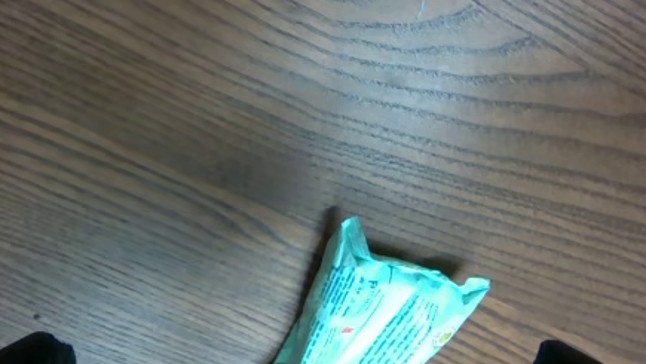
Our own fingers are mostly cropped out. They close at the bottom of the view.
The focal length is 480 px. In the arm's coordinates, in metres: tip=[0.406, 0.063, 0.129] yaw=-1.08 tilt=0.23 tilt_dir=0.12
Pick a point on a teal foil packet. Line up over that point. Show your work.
Teal foil packet: pixel (386, 309)
Where the gripper would land: (270, 194)
Gap right in the picture ≈ 0.049 m
Gap up in the picture ≈ -0.046 m
Picture right, in the arm's axes = (cos(yaw), sin(yaw)) = (cos(-1.08), sin(-1.08)) = (0.471, -0.882)
Picture up, in the arm's axes = (-sin(yaw), cos(yaw)) = (0.882, 0.471)
Move = gap right · picture right + gap up · picture up = 0.049 · (0.471, -0.882) + (-0.046) · (0.882, 0.471) = (-0.017, -0.065) m
Goal = tip + move = (0.406, 0.063) + (-0.017, -0.065) = (0.389, -0.002) m
Length of the move = √((-0.017)² + (-0.065)²) = 0.067 m
Already lined up (within 0.02 m)? 0.067 ≥ 0.02, so no
